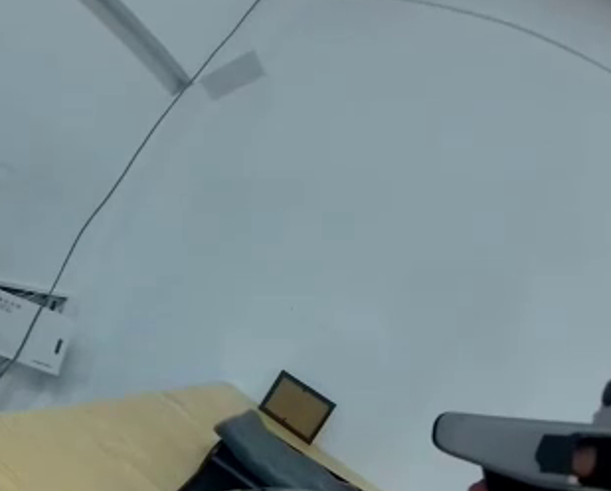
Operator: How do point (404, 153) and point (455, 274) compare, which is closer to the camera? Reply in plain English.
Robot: Checking point (404, 153) against point (455, 274), the one with less depth is point (455, 274).
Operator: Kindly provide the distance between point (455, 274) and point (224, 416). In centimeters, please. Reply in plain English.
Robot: The distance separating point (455, 274) and point (224, 416) is roughly 57.6 cm.
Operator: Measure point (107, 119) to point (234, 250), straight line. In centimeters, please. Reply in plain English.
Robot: From point (107, 119) to point (234, 250) it is 52.2 cm.
